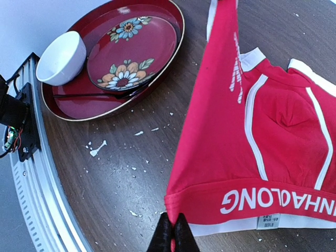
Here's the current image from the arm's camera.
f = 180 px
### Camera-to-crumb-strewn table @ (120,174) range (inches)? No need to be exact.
9 inches

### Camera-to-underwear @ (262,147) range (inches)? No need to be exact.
7 inches

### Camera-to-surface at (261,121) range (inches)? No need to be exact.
7 inches

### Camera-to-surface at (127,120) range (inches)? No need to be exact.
10 inches

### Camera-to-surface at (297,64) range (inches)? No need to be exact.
8 inches

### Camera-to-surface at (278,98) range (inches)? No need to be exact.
7 inches

